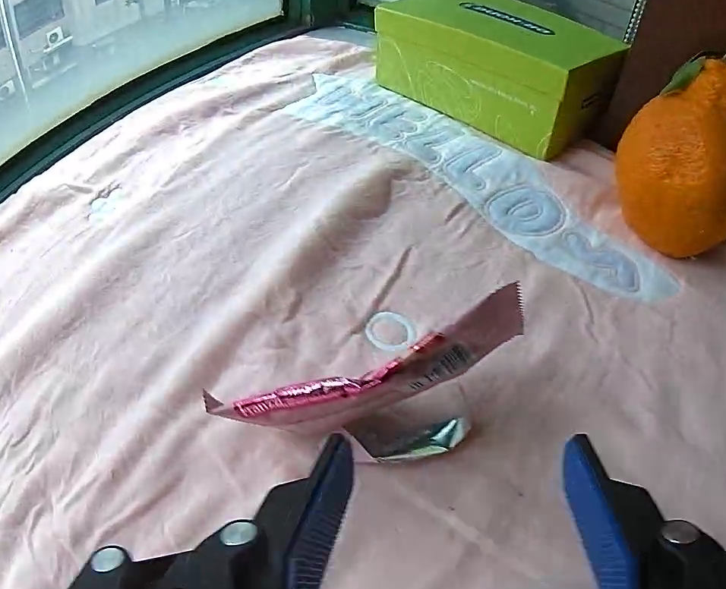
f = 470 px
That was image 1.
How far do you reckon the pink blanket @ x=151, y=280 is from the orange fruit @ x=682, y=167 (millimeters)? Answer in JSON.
{"value_mm": 350}
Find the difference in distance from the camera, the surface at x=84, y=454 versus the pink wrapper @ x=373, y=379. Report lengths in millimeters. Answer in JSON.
{"value_mm": 55}
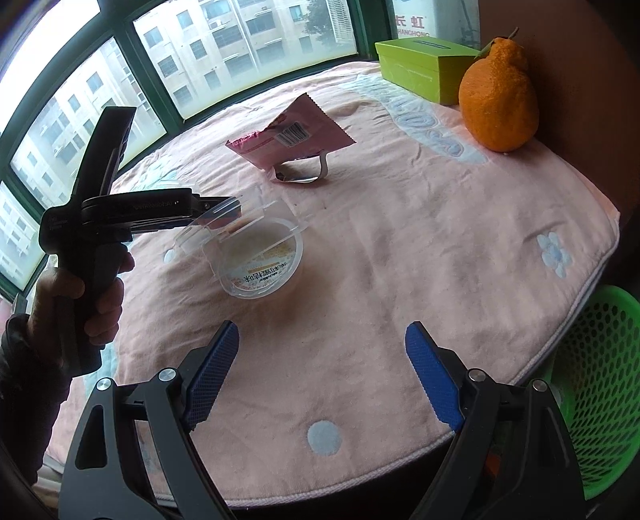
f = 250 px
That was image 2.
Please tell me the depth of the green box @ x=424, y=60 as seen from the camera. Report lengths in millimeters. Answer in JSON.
{"value_mm": 262}
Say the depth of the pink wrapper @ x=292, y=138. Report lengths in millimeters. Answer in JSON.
{"value_mm": 217}
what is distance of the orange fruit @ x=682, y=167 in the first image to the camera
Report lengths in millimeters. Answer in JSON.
{"value_mm": 237}
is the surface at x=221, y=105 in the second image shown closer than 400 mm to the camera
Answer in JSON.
{"value": false}
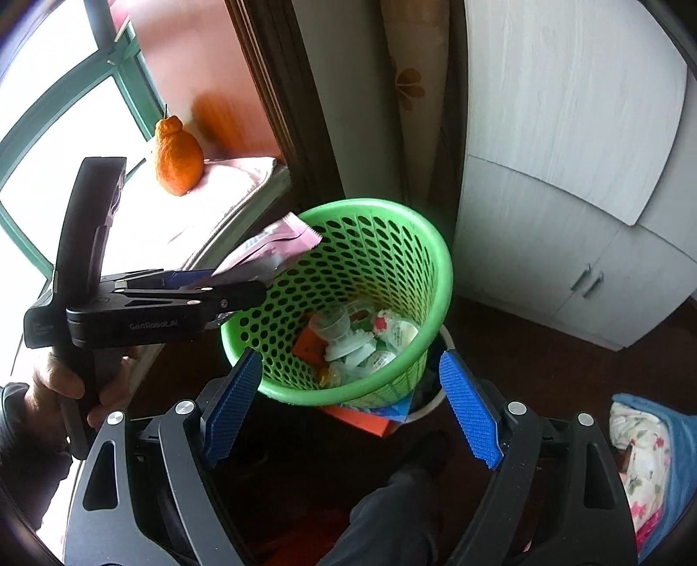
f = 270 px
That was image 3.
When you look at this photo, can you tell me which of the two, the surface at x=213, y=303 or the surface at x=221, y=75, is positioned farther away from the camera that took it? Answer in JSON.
{"value": "surface at x=221, y=75"}
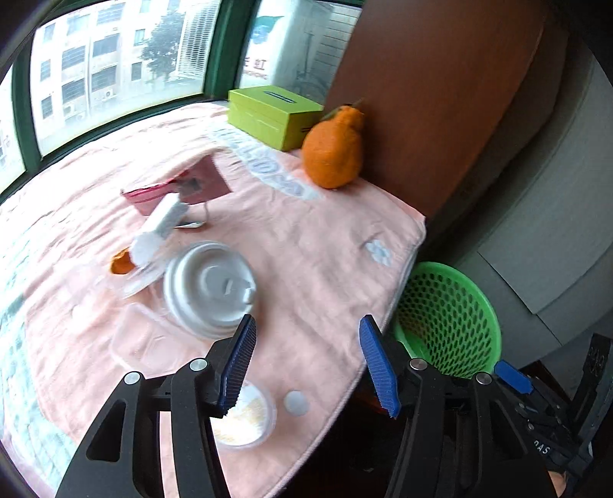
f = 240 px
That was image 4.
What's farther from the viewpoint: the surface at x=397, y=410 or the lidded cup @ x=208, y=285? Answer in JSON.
{"value": "lidded cup @ x=208, y=285"}
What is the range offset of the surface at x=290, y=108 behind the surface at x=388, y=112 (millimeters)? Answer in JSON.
{"value_mm": 57}
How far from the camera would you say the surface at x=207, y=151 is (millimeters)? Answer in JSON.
{"value_mm": 376}
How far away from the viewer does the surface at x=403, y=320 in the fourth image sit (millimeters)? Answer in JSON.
{"value_mm": 555}
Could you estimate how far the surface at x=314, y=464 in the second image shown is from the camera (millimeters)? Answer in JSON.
{"value_mm": 115}
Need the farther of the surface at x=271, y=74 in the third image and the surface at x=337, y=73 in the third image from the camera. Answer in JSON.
{"value": "surface at x=337, y=73 in the third image"}
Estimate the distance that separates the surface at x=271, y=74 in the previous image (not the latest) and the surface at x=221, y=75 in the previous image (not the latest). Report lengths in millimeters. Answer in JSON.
{"value_mm": 80}
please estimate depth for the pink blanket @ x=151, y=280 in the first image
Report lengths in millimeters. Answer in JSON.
{"value_mm": 289}
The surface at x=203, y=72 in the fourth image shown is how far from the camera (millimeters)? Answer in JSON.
{"value_mm": 525}
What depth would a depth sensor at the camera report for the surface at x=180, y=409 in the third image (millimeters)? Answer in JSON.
{"value_mm": 65}
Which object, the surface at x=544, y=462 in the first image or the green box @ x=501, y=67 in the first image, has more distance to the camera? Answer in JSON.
{"value": "green box @ x=501, y=67 in the first image"}
